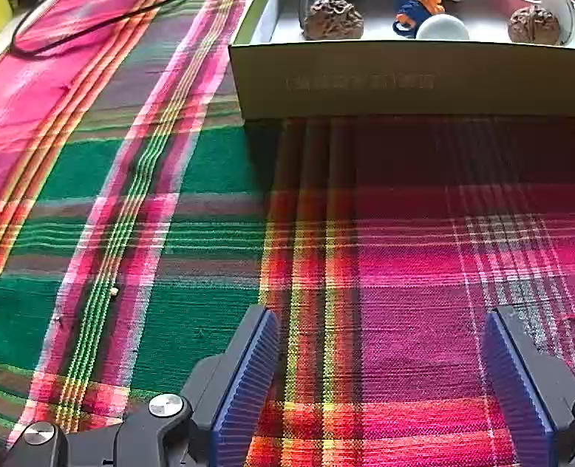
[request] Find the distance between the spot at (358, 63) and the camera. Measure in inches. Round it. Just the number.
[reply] 6
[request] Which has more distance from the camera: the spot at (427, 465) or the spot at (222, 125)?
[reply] spot at (222, 125)
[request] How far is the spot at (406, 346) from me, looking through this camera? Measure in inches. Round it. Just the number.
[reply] 5
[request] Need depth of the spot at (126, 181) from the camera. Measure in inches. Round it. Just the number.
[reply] 7
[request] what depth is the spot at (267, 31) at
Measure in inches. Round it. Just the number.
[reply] 9
